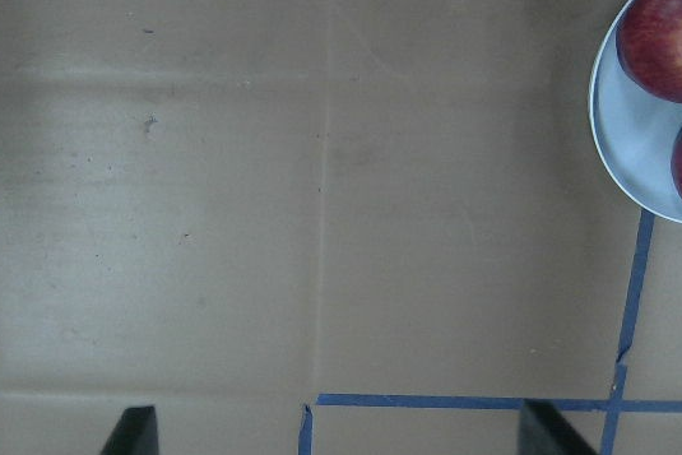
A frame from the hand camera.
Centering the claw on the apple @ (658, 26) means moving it 19 cm right and 14 cm up.
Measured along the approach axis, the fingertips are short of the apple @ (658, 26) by 18 cm.
